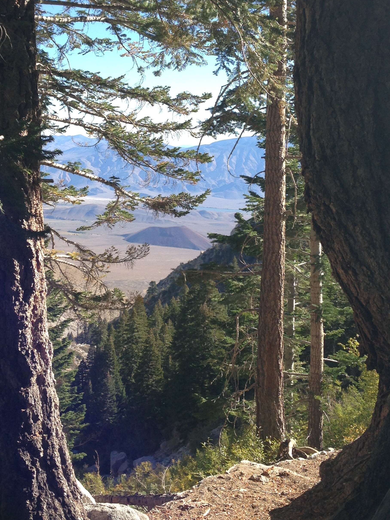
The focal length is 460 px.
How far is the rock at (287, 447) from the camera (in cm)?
608.2
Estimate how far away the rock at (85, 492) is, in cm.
390.0
